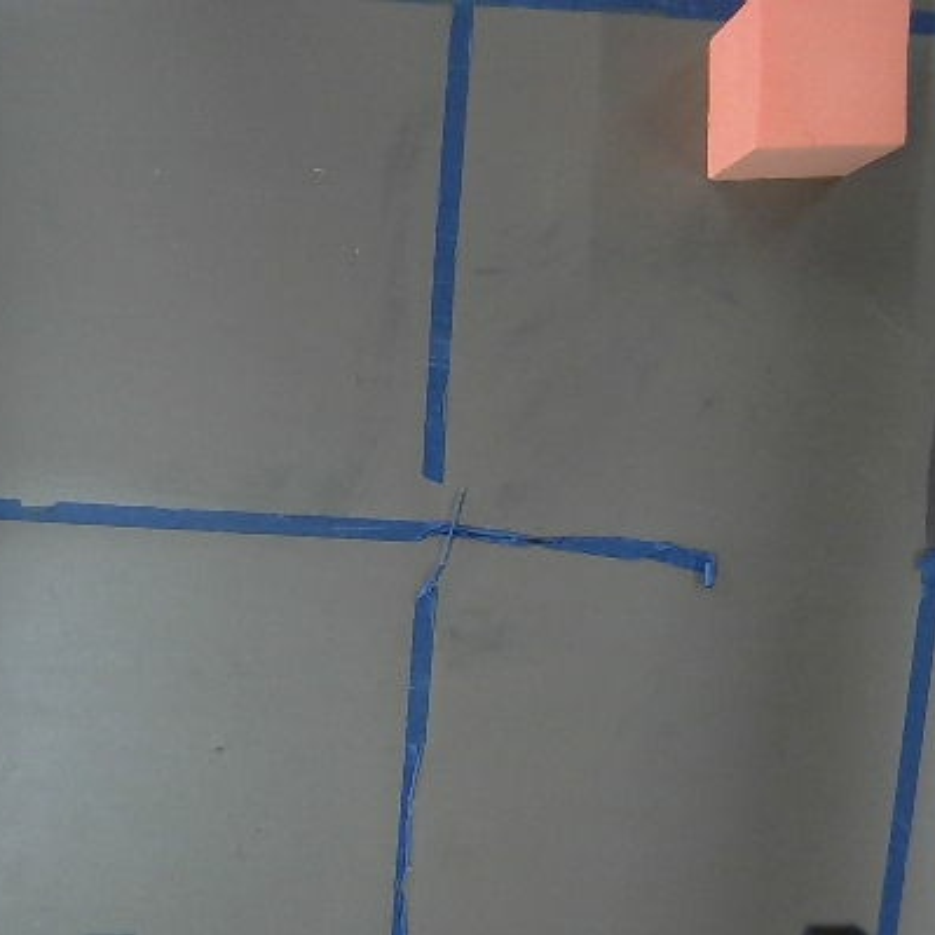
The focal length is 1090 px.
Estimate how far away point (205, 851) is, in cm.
52.3
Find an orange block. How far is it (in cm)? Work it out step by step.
Location: (811, 90)
Edges: (708, 91), (908, 91)
Apparent size = 908 - 708 = 200 px
Physical size ≈ 8.1 cm
Distance = focal length * physical size / apparent size = 1090 * 8.1 / 200 = 44.1 cm
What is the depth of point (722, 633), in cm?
51.2
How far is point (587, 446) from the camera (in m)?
0.501
